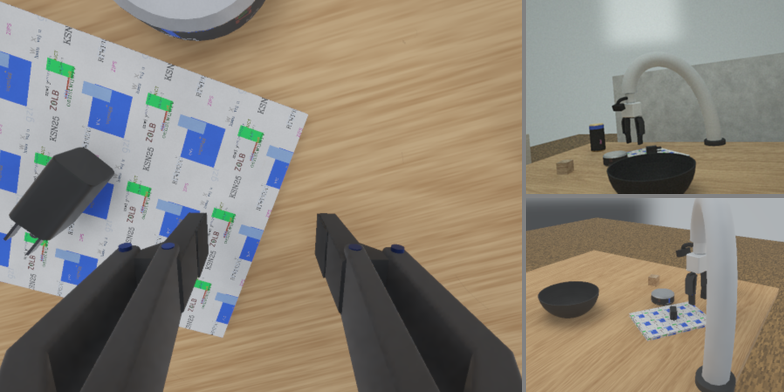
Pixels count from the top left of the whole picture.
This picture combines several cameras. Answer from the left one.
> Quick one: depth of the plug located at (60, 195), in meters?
About 0.146 meters.
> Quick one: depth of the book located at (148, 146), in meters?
About 0.169 meters.
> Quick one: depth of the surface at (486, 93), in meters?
About 0.173 meters.
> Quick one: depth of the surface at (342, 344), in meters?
About 0.229 meters.
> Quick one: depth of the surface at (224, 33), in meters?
About 0.149 meters.
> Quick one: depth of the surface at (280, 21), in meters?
About 0.159 meters.
